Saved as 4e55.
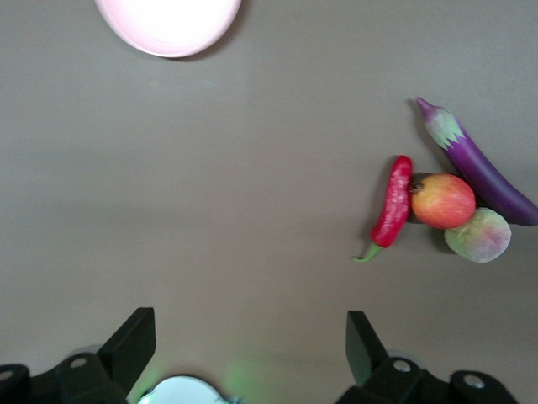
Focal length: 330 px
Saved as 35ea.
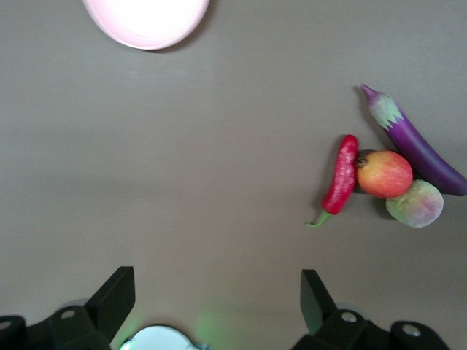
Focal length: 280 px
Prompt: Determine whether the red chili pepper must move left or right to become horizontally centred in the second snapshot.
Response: left

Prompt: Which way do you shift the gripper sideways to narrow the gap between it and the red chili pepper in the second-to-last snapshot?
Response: right

